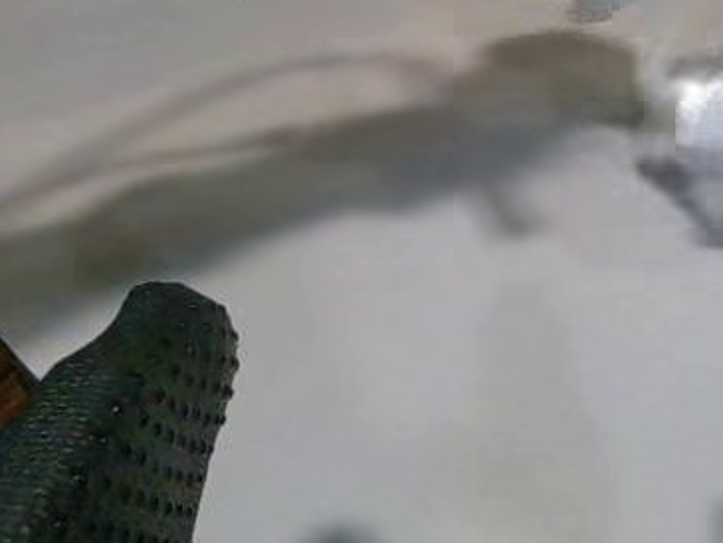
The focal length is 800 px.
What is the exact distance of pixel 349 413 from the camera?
0.563 feet

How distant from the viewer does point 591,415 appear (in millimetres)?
160

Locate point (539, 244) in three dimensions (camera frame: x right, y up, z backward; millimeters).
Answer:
(45, 7, -200)

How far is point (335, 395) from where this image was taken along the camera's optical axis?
176 mm

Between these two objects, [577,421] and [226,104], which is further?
[226,104]

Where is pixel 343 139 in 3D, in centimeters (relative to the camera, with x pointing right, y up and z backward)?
(-0.5, 4.3, -26.2)

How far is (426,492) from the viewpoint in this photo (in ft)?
0.502

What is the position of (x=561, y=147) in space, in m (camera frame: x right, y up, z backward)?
(0.059, 0.037, -0.233)

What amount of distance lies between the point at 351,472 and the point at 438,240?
0.073 metres

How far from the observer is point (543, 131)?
0.794ft

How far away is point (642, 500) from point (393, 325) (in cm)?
7.1

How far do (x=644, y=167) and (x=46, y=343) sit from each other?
16.2 centimetres

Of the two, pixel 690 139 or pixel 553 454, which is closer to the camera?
pixel 553 454

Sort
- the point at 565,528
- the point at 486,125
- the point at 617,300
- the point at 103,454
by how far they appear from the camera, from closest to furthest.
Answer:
the point at 103,454
the point at 565,528
the point at 617,300
the point at 486,125

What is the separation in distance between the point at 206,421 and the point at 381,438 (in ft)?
0.256

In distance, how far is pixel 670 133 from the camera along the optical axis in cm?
22.7

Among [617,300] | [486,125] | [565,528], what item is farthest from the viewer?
[486,125]

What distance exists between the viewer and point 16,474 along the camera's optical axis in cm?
6.5

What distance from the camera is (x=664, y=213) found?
0.654 ft

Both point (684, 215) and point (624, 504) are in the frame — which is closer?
point (624, 504)

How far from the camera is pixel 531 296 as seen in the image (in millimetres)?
188

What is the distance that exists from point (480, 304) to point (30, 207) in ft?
0.482

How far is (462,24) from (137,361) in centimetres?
27.0
